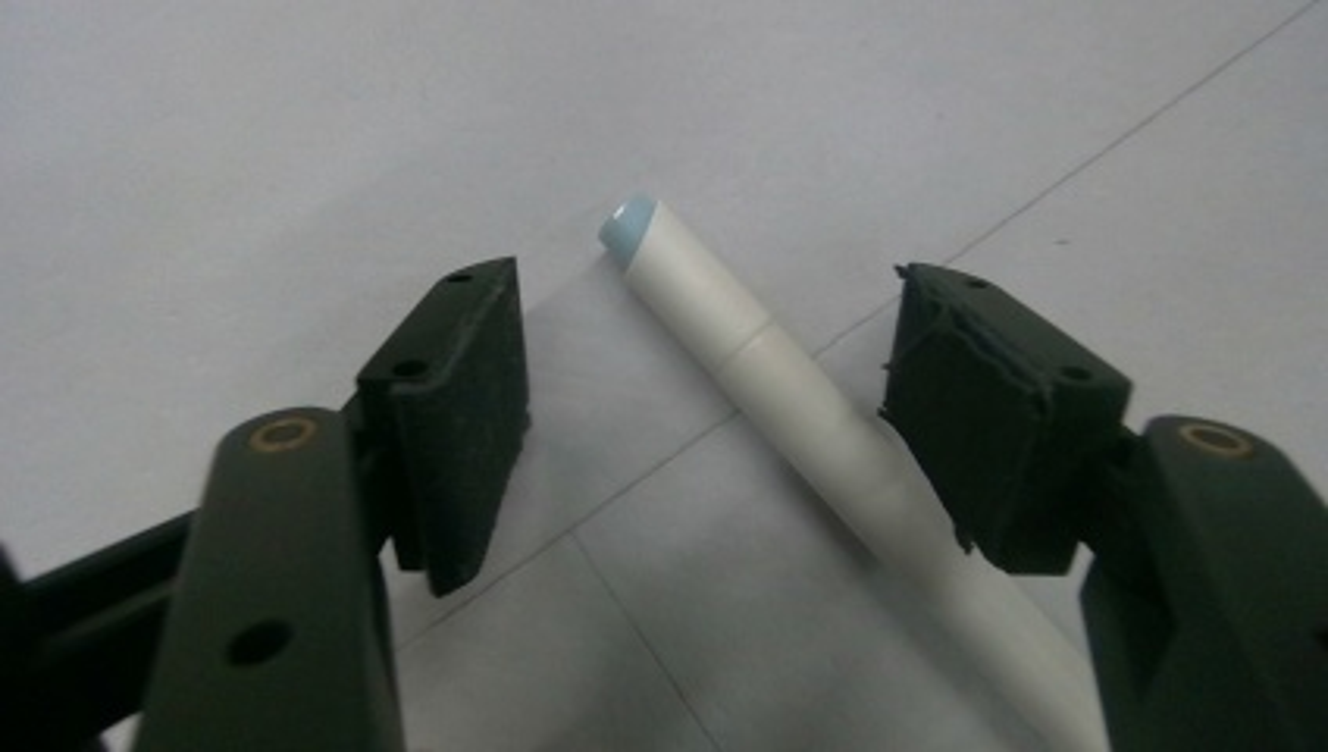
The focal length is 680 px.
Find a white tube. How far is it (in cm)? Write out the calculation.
Position in the image: (859, 471)
Opposite edges: (832, 504), (896, 445)
Size in the image = sqrt((896 - 832)**2 + (504 - 445)**2) = 87 px
True size ~ 1.3 cm
Depth = focal length * true size / size in the image = 680 * 1.3 / 87 = 10.2 cm
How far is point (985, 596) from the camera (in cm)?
9.6
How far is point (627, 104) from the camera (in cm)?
11.5
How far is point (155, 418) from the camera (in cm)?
10.6
